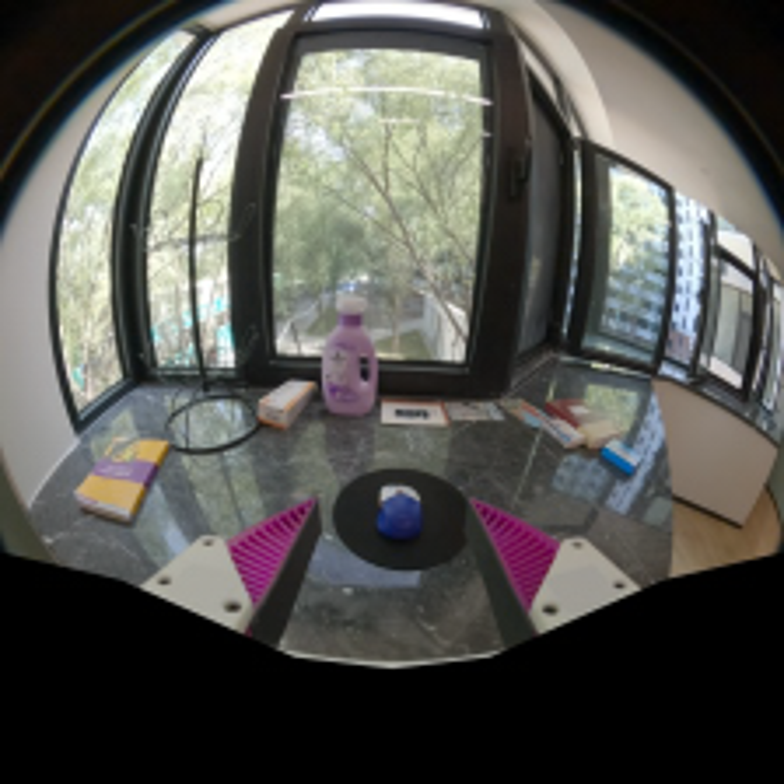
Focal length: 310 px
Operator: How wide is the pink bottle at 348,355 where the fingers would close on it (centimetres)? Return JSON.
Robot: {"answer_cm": 10.9}
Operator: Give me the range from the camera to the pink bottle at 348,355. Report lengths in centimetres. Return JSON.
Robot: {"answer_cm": 65.7}
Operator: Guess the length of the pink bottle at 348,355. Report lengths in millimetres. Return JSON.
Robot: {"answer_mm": 269}
